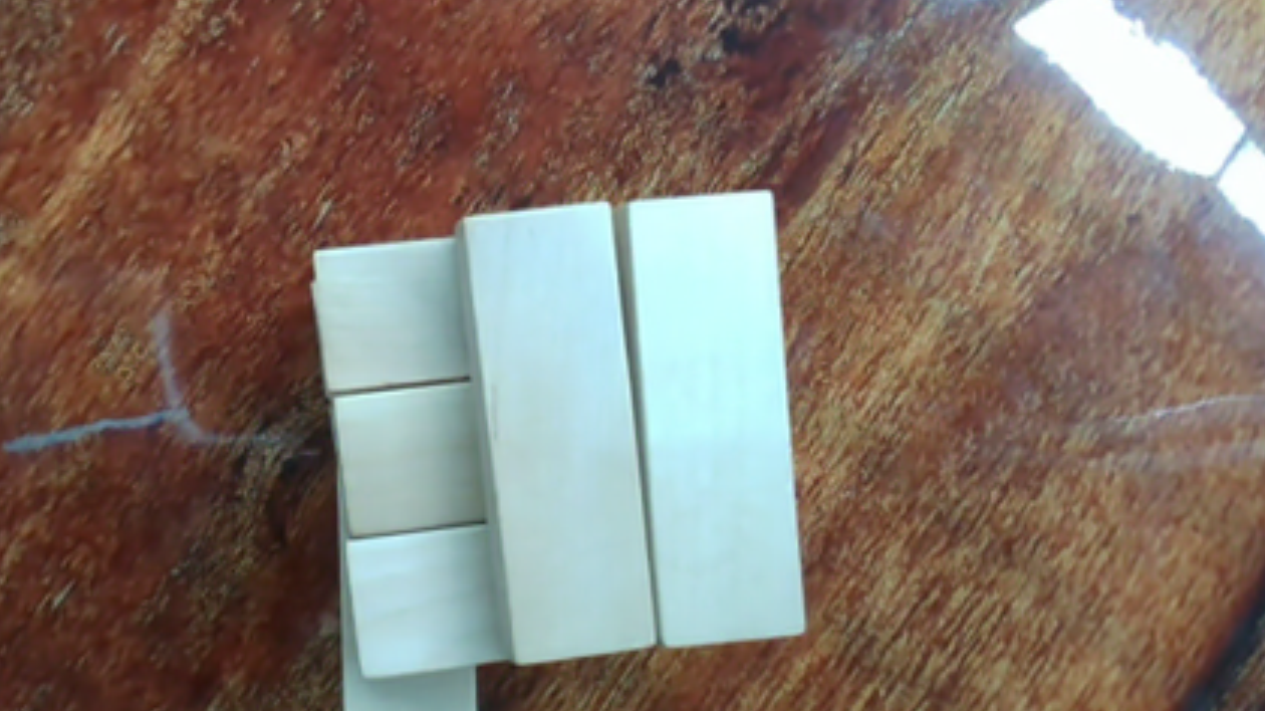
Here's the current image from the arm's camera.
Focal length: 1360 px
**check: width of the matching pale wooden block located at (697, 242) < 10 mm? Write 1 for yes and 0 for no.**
0

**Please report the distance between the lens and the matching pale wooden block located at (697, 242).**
228 mm

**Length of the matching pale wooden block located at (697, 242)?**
74 mm

